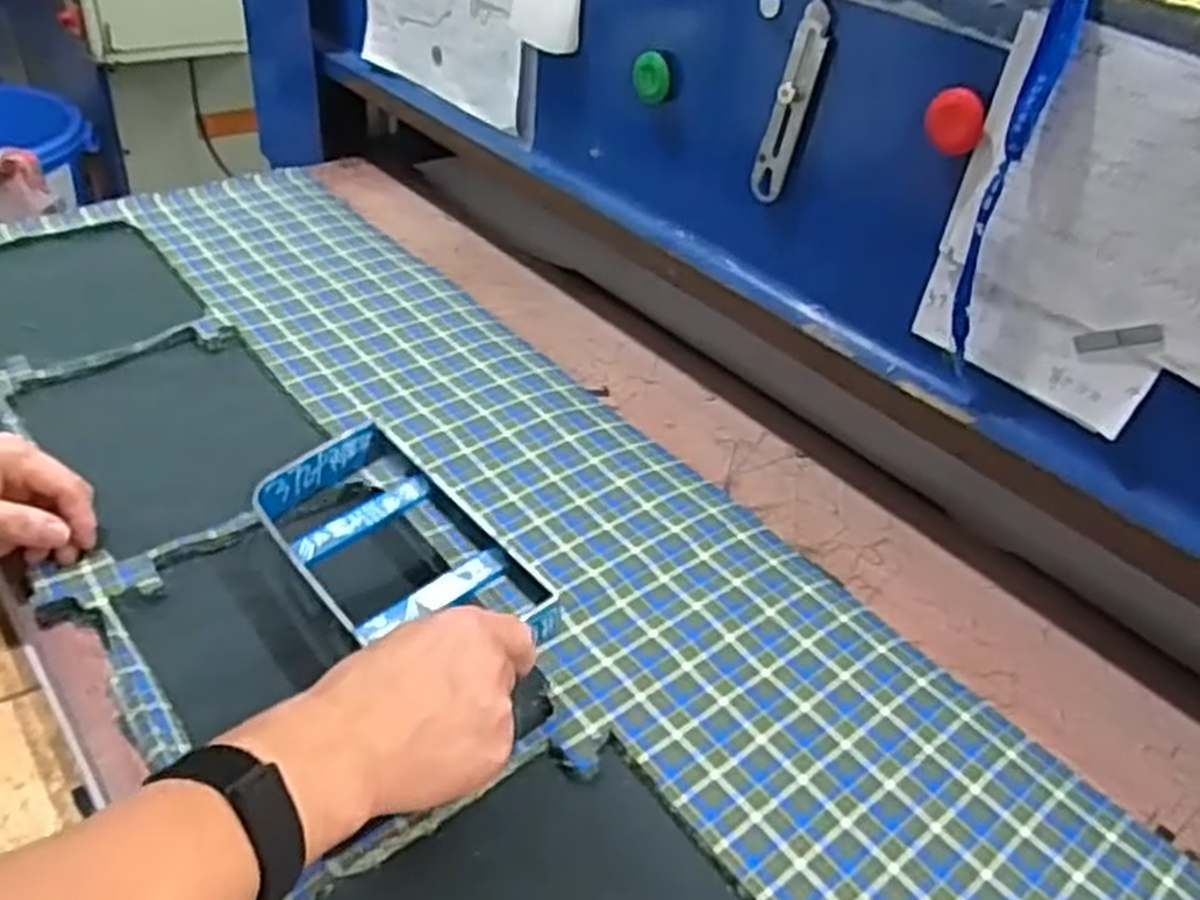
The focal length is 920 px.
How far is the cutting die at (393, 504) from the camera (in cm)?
58.6
